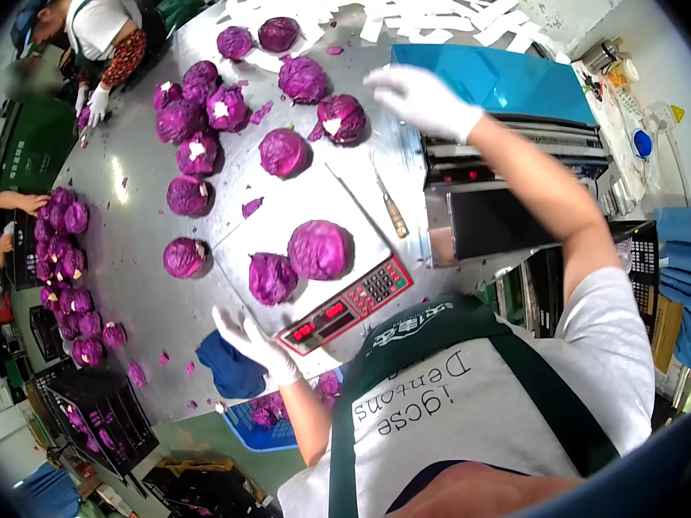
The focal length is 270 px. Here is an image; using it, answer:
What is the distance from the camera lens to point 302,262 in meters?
0.409

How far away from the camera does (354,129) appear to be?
19.29 inches

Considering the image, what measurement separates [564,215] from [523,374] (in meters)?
0.193

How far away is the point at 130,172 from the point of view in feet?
1.962

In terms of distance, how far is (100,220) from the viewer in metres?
0.623

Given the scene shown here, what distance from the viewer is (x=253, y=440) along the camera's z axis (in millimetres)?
980

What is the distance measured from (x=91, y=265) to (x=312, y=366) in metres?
0.922

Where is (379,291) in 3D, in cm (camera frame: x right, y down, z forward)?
(6.9, 6.6, 53.5)

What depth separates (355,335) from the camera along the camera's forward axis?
60.2 centimetres

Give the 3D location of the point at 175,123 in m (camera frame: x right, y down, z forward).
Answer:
(-0.381, -0.306, 0.449)

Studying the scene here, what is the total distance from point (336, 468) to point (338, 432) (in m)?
0.048

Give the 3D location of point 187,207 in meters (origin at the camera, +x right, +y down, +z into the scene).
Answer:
(-0.366, -0.120, 0.531)

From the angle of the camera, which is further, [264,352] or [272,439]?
[272,439]

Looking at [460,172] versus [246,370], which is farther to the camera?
[246,370]

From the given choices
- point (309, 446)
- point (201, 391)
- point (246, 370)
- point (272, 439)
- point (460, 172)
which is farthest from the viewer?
point (272, 439)

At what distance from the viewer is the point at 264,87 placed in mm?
568

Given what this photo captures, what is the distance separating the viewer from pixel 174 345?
638mm

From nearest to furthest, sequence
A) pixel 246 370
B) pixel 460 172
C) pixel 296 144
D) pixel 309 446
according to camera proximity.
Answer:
pixel 309 446
pixel 460 172
pixel 296 144
pixel 246 370

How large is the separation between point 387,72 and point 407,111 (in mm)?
69

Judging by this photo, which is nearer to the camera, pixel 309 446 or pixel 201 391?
pixel 309 446

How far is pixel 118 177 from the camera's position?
599mm

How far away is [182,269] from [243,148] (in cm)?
33.0

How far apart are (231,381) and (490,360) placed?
0.622 meters
